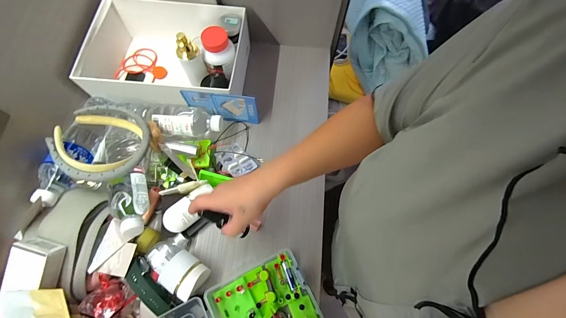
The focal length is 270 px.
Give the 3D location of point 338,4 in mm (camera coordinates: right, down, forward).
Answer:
(123, -346, 612)

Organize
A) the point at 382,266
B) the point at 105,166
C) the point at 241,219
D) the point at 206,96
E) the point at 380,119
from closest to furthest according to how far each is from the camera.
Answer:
the point at 382,266
the point at 380,119
the point at 241,219
the point at 105,166
the point at 206,96

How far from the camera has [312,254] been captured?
508mm

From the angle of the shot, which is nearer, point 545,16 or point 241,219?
point 545,16

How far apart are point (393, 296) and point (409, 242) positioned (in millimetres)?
58

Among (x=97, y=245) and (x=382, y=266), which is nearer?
(x=382, y=266)

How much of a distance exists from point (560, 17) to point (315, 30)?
0.548 metres

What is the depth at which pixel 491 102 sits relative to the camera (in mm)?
178

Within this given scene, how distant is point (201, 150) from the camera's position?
547 millimetres

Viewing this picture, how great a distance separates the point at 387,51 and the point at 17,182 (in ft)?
2.949

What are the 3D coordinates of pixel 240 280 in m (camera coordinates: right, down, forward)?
(-0.073, 0.212, 0.475)

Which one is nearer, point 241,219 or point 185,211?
point 241,219

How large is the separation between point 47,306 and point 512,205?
0.550 metres

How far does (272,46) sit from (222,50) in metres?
0.180

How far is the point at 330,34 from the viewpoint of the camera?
65.2 centimetres

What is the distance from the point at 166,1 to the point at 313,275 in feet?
2.017

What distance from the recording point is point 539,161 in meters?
0.149

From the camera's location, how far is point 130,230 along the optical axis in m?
0.423

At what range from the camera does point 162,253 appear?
0.474 meters

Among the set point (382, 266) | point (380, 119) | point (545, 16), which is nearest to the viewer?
point (545, 16)

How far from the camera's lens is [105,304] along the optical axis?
0.408 m

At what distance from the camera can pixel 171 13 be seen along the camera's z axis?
587 mm

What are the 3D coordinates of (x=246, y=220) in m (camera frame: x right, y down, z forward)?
(-0.052, 0.089, 0.393)
